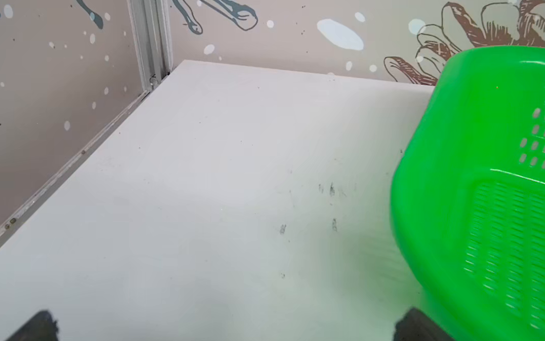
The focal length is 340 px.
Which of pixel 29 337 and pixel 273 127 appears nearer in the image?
pixel 29 337

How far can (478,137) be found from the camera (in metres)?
0.321

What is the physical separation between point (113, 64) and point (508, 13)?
19.24 inches

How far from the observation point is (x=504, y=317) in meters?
0.148

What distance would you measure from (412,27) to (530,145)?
19.6 centimetres

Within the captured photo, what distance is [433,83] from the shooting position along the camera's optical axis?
0.475 metres

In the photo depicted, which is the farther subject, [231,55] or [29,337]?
[231,55]

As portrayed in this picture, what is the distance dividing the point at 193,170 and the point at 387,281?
17.8 cm

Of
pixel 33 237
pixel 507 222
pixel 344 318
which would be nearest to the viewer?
pixel 344 318

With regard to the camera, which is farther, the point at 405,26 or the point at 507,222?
the point at 405,26

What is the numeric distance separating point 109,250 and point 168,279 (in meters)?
0.054

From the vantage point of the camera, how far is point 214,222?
0.278m

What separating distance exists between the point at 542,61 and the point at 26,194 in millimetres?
483

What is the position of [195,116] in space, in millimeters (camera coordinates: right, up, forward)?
(-91, 59, 389)

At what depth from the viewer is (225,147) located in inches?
13.71

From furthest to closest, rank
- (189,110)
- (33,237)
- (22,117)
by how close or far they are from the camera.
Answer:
(189,110), (22,117), (33,237)

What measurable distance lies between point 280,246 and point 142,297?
10.1cm

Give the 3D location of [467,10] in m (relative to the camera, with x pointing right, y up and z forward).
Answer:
(0.226, 0.177, 0.423)

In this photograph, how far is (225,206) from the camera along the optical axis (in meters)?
0.291

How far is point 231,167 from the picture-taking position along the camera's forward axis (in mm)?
326

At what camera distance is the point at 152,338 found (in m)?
0.210

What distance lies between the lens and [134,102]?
50.1cm

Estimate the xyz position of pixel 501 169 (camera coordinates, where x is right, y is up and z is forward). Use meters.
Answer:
(0.194, 0.003, 0.330)
